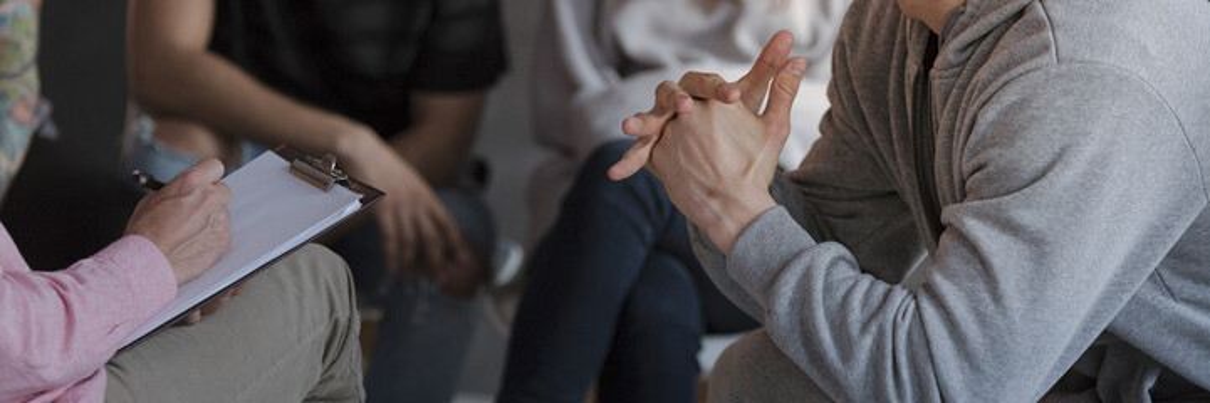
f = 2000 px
Question: How far off is the clipboard at <267, 225> from whoever took this picture? No need to be exact.
Answer: 1.7 m

